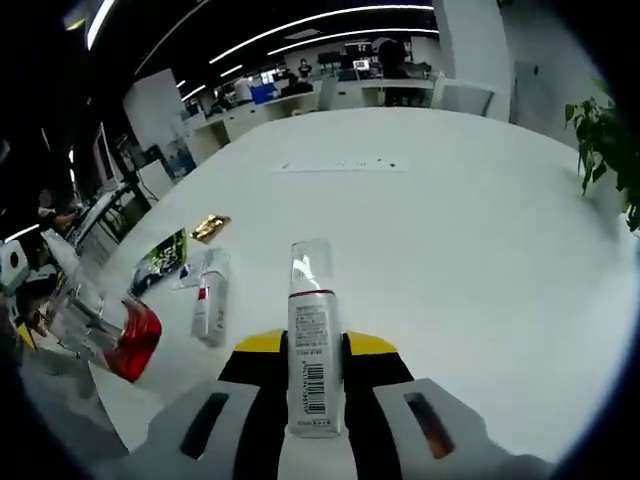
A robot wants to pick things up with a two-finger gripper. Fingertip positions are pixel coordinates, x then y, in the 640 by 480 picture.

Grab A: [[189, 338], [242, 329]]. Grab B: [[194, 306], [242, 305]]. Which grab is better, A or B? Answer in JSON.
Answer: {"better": "B", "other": "off_balance"}

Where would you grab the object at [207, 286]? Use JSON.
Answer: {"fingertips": [[196, 294], [243, 272]]}

